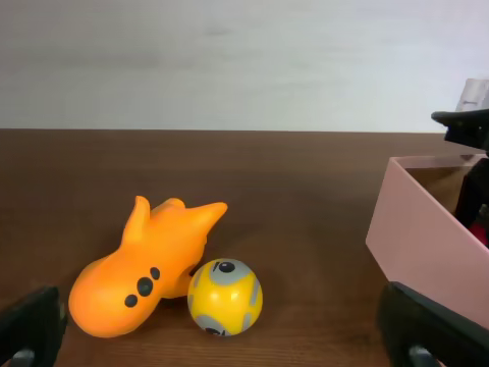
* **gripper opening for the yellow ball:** 5.6 cm
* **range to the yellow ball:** 23.4 cm
